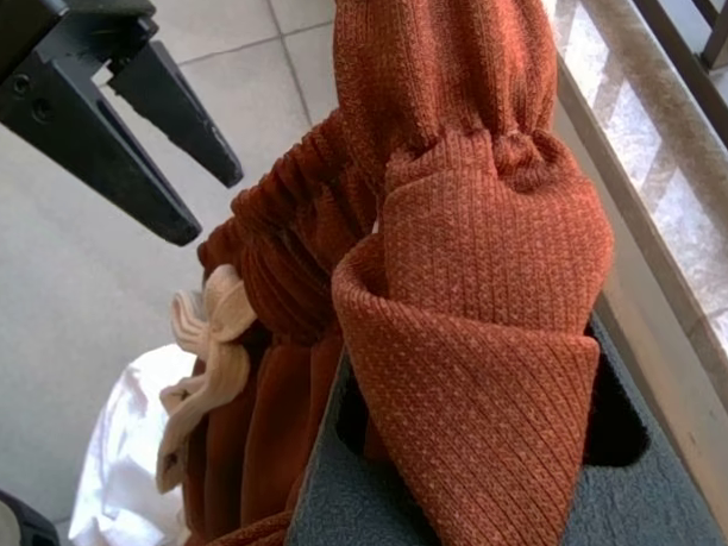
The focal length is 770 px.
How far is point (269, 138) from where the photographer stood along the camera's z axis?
3.573ft

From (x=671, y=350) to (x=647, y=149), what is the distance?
0.636 ft

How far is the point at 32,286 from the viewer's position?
1.015 meters

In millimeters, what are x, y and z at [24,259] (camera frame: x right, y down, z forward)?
(-441, -17, 1036)

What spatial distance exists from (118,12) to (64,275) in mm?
803

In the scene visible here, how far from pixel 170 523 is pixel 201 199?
0.610 meters

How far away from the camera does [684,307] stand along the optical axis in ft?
2.131

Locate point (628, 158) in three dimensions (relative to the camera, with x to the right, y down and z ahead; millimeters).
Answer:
(244, -104, 700)

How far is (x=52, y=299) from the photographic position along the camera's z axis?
1003 mm

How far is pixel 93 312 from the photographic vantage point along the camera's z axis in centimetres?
98.8

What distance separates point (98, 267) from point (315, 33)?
0.467 metres

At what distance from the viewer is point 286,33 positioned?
116.8 centimetres

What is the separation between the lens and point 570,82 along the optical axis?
2.448ft

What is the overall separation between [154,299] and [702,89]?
67.5 centimetres

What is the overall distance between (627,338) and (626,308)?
0.032 metres

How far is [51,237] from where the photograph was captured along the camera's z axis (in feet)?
3.430

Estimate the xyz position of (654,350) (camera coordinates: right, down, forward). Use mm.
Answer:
(300, 80, 786)

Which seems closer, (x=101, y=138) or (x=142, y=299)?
(x=101, y=138)

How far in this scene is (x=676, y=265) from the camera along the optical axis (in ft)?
2.131
